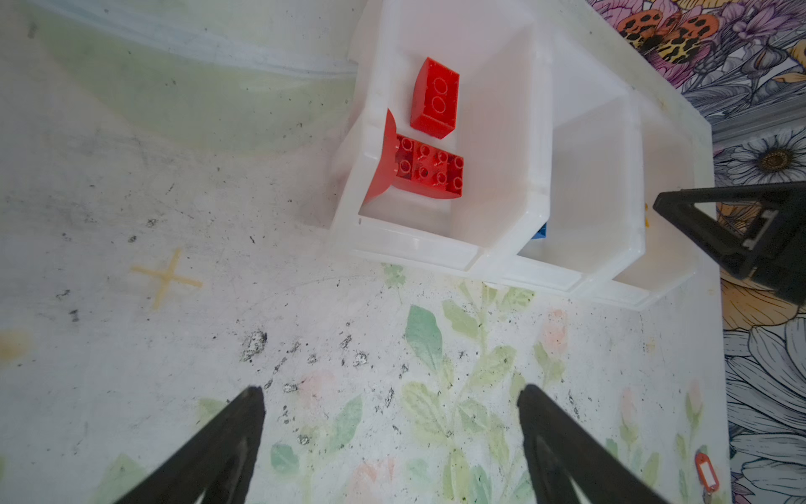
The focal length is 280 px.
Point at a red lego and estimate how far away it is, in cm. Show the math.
Location: (435, 102)
Endpoints: (413, 95), (457, 100)
Apparent size = √((457 - 413)² + (100 - 95)²) = 44 px
Real size ≈ 3.7 cm
Depth = focal length × real size / apparent size = 280 × 3.7 / 44 = 23.5 cm
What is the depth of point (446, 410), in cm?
22.9
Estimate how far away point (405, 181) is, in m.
0.210
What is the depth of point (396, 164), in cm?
19.6
